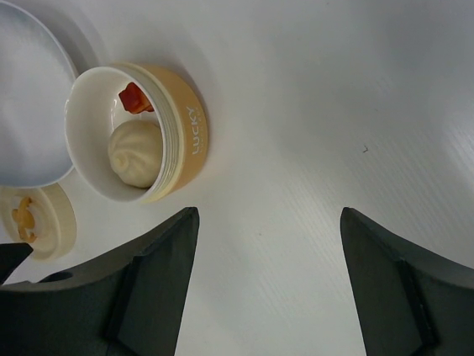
Suppose another picture is butted against this photo's right edge. Is the lid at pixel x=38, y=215 nearer that shared border than the opposite edge? -> No
Pushing it away from the image centre, which direction does the lid go: left or right? -> Left
